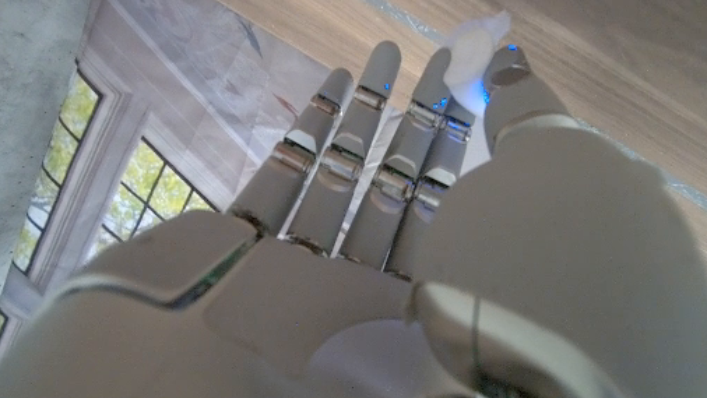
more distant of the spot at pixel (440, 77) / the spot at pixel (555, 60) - The spot at pixel (555, 60)
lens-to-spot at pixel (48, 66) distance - 58.5 cm
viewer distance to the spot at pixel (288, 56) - 50.4 cm
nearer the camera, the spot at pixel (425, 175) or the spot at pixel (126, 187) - The spot at pixel (425, 175)
